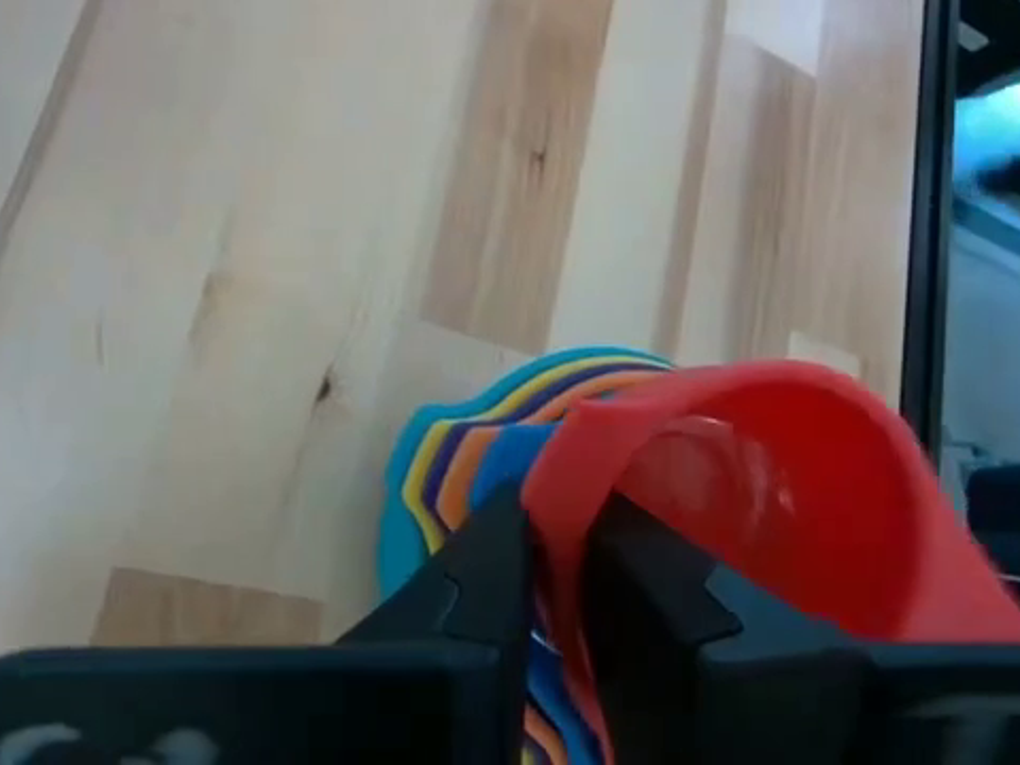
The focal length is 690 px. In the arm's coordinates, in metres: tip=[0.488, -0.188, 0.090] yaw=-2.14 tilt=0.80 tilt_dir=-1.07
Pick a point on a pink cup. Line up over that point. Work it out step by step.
Pink cup: pixel (755, 511)
Spot straight below the gripper: (412, 548)
Offset right in the image ≈ 0.039 m
Offset up in the image ≈ 0.001 m
Image right, in the arm's axes = (cos(yaw), sin(yaw)) = (cos(-2.14), sin(-2.14)) = (-0.539, -0.842)
Image up, in the arm's axes = (-sin(yaw), cos(yaw)) = (0.842, -0.539)
Move = offset right × image right + offset up × image up = 0.039 × (-0.539, -0.842) + 0.001 × (0.842, -0.539) = (-0.020, -0.033) m
Target = tip + move = (0.488, -0.188) + (-0.020, -0.033) = (0.468, -0.221) m
Distance to move = √((-0.020)² + (-0.033)²) = 0.039 m
Lined up already (within 0.02 m)? 0.039 ≥ 0.02, so no
